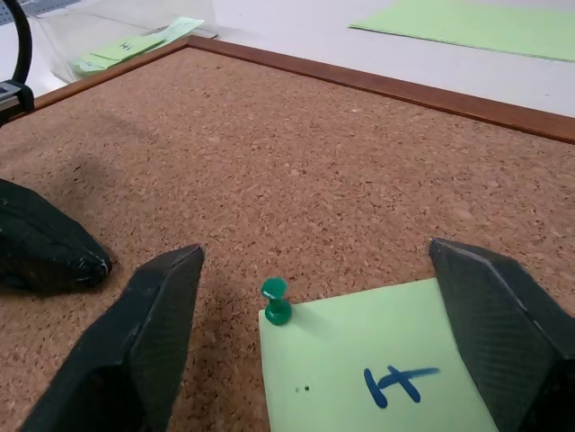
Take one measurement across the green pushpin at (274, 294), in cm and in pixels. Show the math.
Physical span: about 1.5 cm
Edges: (272, 277), (280, 325)
Span in pixels = sqrt((280 - 272)^2 + (325 - 277)^2) = 49 px
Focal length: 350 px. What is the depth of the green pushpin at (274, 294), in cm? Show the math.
Distance from the camera = focal length * physical span / span in pixels = 350 * 1.5 / 49 = 10.7 cm
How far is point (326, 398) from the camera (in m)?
0.09
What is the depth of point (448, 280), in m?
0.09
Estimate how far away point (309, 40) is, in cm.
28.6
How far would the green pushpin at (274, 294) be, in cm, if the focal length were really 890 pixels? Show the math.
Distance from the camera = focal length * physical span / span in pixels = 890 * 1.5 / 49 = 27.2 cm
